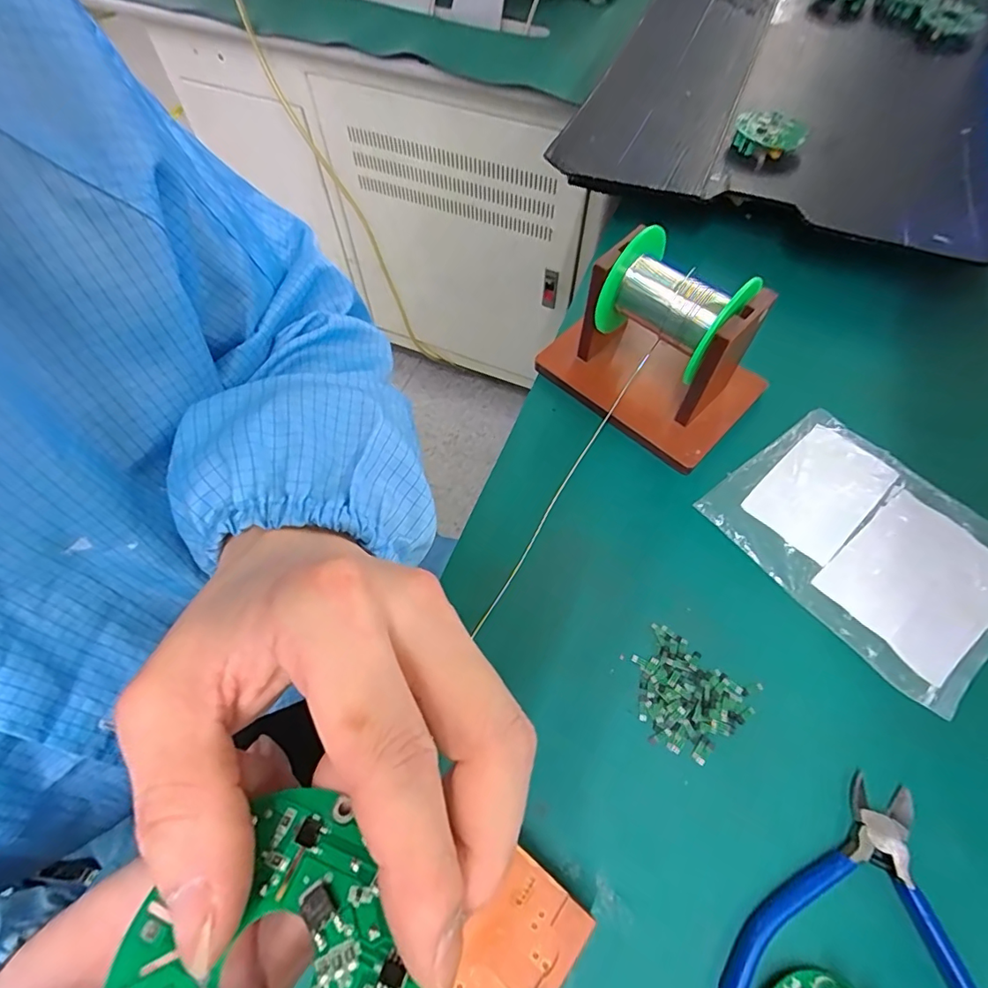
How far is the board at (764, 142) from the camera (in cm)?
47.3
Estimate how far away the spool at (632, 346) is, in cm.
33.9
